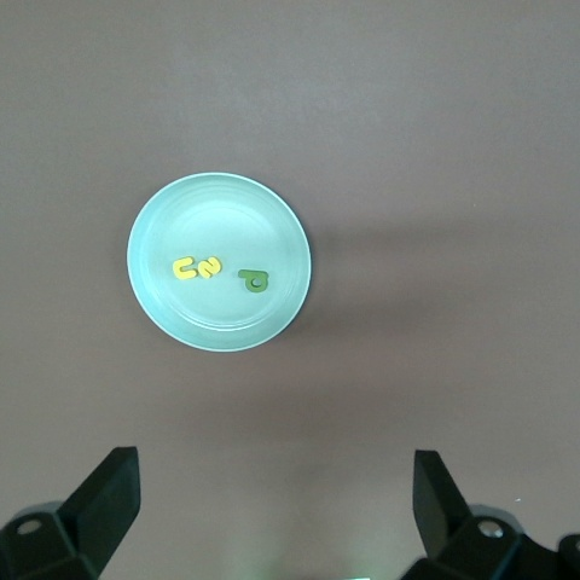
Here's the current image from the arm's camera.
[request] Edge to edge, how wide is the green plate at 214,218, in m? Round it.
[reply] 0.20 m or so.
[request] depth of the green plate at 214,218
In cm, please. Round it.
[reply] Roughly 51 cm.
